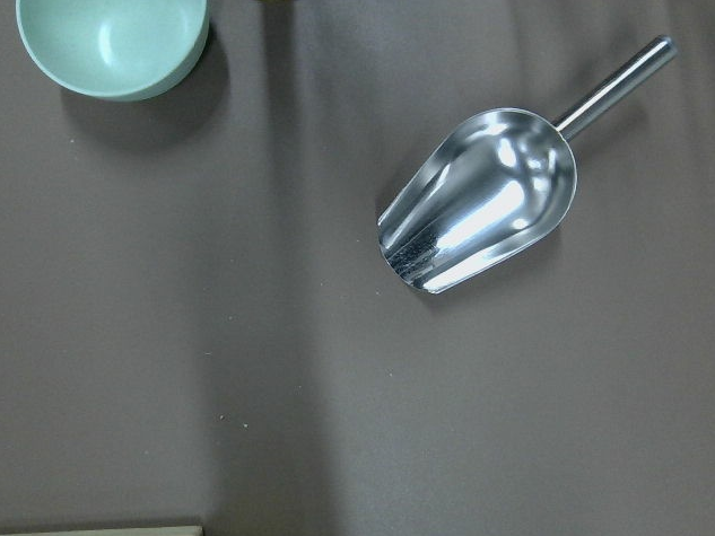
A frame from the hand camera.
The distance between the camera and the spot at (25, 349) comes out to 41 cm.
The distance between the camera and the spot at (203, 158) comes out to 41 cm.
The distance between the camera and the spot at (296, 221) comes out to 40 cm.
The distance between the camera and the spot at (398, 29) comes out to 41 cm.
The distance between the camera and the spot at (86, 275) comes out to 41 cm.
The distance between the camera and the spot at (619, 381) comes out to 39 cm.
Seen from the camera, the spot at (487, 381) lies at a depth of 39 cm.
